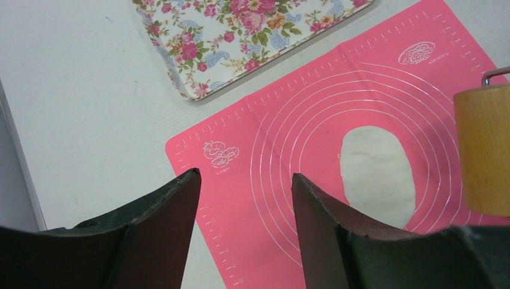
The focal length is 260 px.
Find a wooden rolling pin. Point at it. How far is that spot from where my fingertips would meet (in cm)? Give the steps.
Where the fingertips would meet: at (244, 177), depth ≈ 14.9 cm
Wooden rolling pin: at (480, 103), depth ≈ 18.2 cm
Ahead = object depth − fingertip depth = 18.2 − 14.9 = 3.3 cm
Right of the fingertips ≈ 16.6 cm
Down from the fingertips ≈ -4.8 cm
Straight-line distance = √(ahead² + right² + down²) = √(3.3² + 16.6² + (-4.8)²) = 17.6 cm
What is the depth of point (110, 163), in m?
0.352
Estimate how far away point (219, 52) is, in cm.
35.0
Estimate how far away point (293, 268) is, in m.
0.300
